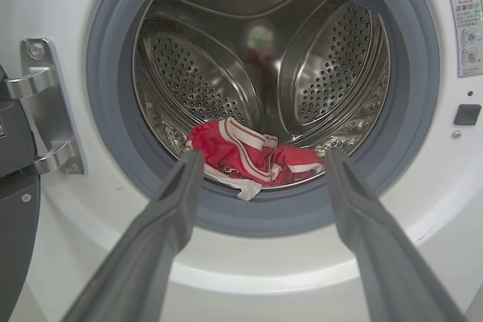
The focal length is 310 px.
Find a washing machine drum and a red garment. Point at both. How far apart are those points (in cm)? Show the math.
Washing machine drum: pixel (265, 44), depth ≈ 66.3 cm
Red garment: pixel (248, 162), depth ≈ 46.1 cm
Gap across the image ≈ 23.8 cm
Depth gap = 66.3 - 46.1 = 20.2 cm
Straight-line distance = √(gap across the image² + depth gap²) = √(23.8² + 20.2²) = 31.2 cm
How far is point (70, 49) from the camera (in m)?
0.281
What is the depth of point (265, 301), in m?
0.417
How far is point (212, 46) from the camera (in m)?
0.656
